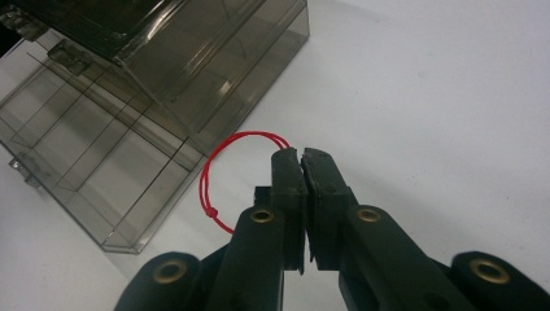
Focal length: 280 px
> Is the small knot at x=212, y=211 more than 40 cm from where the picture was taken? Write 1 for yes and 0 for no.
0
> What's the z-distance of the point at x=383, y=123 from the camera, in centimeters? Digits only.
19.4
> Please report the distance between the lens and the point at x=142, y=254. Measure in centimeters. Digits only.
18.8
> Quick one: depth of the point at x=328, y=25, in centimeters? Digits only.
24.0
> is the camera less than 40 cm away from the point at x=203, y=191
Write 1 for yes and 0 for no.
1
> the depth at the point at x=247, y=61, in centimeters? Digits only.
18.3
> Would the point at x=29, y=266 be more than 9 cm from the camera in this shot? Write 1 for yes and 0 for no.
1
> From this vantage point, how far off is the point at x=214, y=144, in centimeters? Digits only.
19.7
